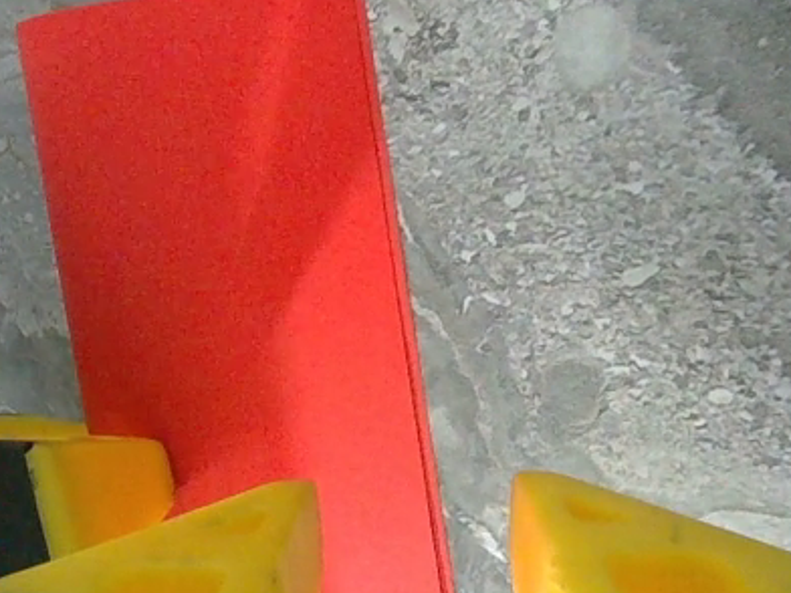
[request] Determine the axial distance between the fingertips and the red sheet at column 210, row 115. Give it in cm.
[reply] 9.0 cm
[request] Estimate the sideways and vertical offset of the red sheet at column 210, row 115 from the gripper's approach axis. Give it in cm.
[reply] left 4.2 cm, up 2.0 cm
